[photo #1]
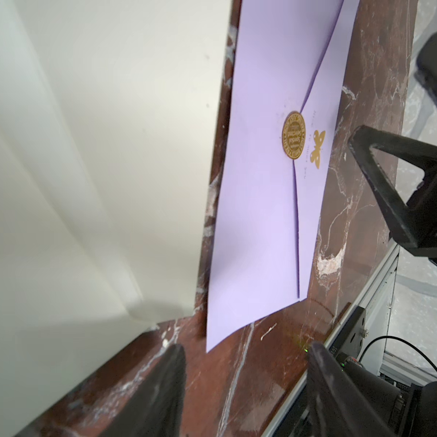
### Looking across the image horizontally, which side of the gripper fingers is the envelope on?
right

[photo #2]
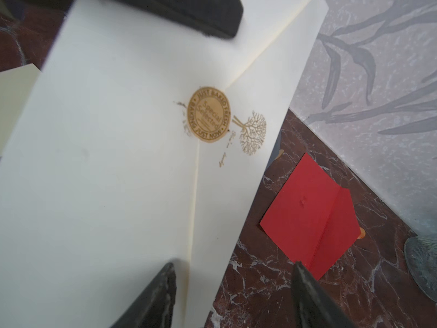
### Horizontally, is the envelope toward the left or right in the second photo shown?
left

